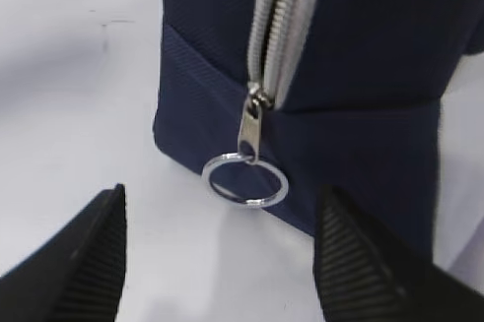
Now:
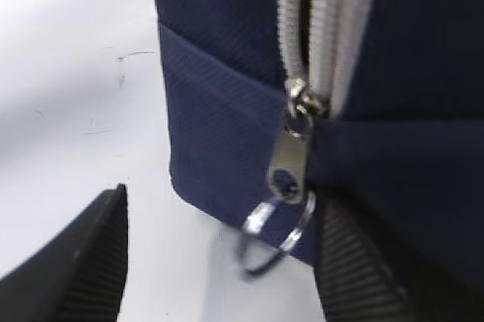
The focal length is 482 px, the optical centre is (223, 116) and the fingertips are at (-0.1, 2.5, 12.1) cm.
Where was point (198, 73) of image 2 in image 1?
[188, 64]
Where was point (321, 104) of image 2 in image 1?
[269, 101]
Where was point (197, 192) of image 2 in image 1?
[175, 147]
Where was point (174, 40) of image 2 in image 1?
[174, 37]
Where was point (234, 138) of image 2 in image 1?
[208, 114]
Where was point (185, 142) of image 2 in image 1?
[171, 111]
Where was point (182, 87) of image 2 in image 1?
[174, 72]
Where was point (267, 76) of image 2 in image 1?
[236, 75]
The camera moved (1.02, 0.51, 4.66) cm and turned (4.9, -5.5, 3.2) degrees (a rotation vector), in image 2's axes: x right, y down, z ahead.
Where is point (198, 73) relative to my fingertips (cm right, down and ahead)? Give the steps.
Same point in image 1: (188, 64)
Lens distortion: small
With the camera's turn undone = (188, 64) rotated by (-4.9, 5.5, -3.2) degrees = (233, 106)
Disparity in x = 233 - 198 = 35 px
Pixels from centre = 233 - 223 = 10 px
Depth = (focal length × move right - pixels from centre × move ahead) / disparity = (482 × 1.02 - 10 × 4.66) / 35 = (491.64 - 46.6) / 35 = 445.04 / 35 = 12.7 cm
Right of the camera = (x - centre x) × depth / focal length = (198 - 223) × 12.7 / 482 = -0.7 cm
Down from the camera = (y - centre y) × depth / focal length = (73 - 116) × 12.7 / 482 = -1.1 cm
Offset = (right, down, depth) - fingertips = (-0.7, -1.1, 12.7) - (-0.1, 2.5, 12.1) = (-0.6, -3.6, 0.6) cm
Is that point where the fingertips would close? no
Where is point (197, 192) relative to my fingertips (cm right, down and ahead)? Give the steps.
Same point in image 1: (175, 147)
Lens distortion: small
With the camera's turn undone = (175, 147) rotated by (-4.9, 5.5, -3.2) degrees = (224, 190)
Disparity in x = 224 - 197 = 27 px
Pixels from centre = 224 - 223 = 1 px
Depth = (focal length × move right - pixels from centre × move ahead) / disparity = (482 × 1.02 - 1 × 4.66) / 27 = (491.64 - 4.66) / 27 = 486.98 / 27 = 18.0 cm
Right of the camera = (x - centre x) × depth / focal length = (197 - 223) × 18.0 / 482 = -1.0 cm
Down from the camera = (y - centre y) × depth / focal length = (192 - 116) × 18.0 / 482 = 2.8 cm
Offset = (right, down, depth) - fingertips = (-1.0, 2.8, 18.0) - (-0.1, 2.5, 12.1) = (-0.9, 0.3, 5.9) cm
Is that point where the fingertips would close? no
